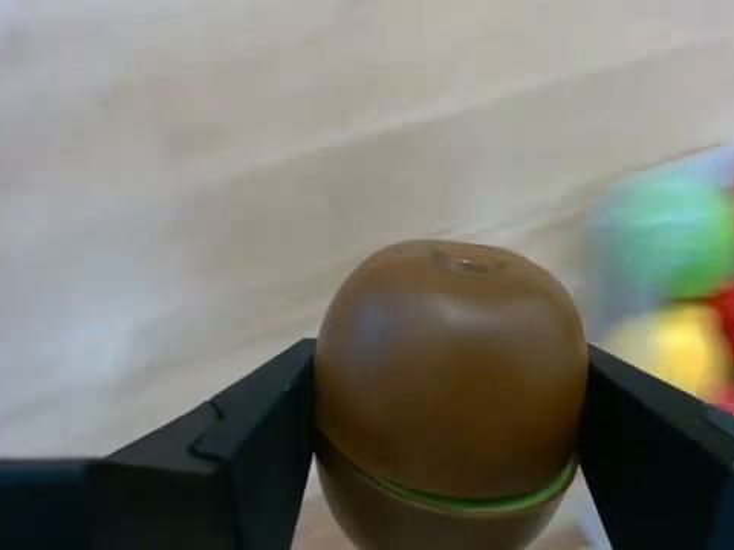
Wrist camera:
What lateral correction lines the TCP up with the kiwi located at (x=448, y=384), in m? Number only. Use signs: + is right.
-0.003

